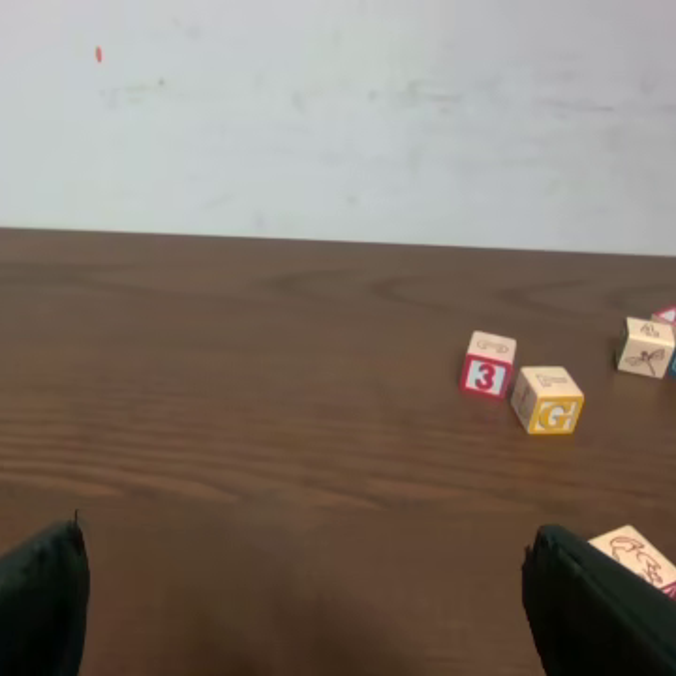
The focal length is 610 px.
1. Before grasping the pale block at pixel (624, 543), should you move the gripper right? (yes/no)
Yes
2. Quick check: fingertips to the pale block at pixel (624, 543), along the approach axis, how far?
About 12.8 cm
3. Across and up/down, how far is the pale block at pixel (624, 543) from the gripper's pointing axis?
13.8 cm to the right / 12.5 cm down
